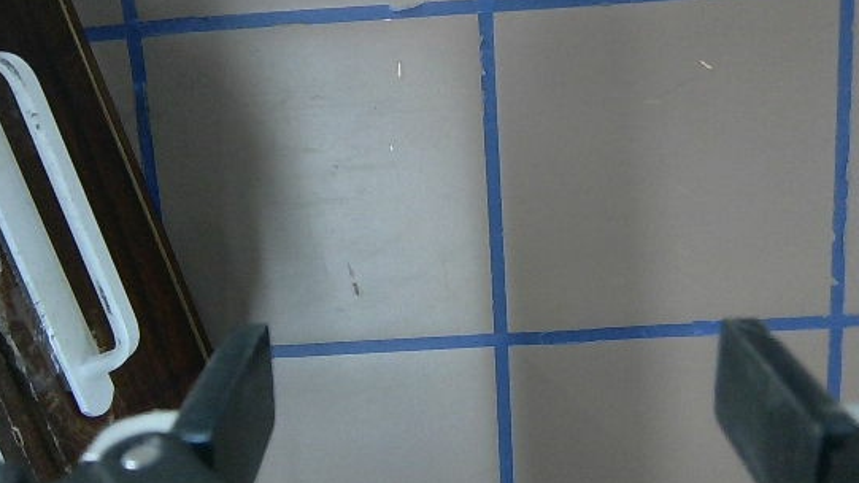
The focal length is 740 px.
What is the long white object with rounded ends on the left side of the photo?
It appears to be a handle.

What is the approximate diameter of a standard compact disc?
About 12 centimetres.

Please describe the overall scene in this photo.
The photo shows a grey surface marked with blue lines that form a grid. A dark brown, wood-like object with a long white fitting lies along the left side. Two dark gripper fingers are visible near the bottom left and bottom right.

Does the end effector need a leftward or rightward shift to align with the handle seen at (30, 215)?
left

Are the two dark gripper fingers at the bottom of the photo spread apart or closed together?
The two gripper fingers are spread apart.

